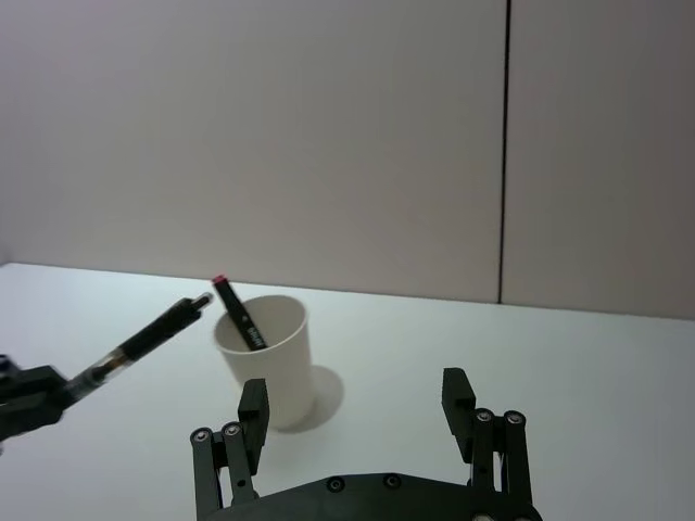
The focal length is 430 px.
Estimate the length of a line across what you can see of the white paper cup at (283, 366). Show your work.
Actual span ≈ 12.8 cm
Endpoints: (245, 300), (311, 413)
Span in pixels = √((311 - 245)² + (413 - 300)²) = 131 px
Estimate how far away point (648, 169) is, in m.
0.399
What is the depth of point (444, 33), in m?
0.400
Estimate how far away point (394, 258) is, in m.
0.556
